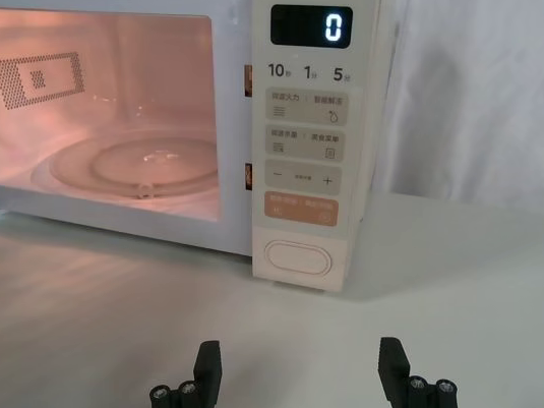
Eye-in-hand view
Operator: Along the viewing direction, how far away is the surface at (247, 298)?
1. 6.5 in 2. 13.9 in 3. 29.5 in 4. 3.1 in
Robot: 2
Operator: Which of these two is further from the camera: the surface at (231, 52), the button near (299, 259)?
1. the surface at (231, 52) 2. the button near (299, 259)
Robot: 2
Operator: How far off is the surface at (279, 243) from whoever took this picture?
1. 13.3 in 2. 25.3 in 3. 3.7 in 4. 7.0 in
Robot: 1
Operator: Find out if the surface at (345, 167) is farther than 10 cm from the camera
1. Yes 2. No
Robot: 1
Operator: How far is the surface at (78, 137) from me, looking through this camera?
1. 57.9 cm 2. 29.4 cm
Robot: 1
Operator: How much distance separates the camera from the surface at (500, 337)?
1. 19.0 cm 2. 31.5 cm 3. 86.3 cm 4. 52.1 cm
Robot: 2
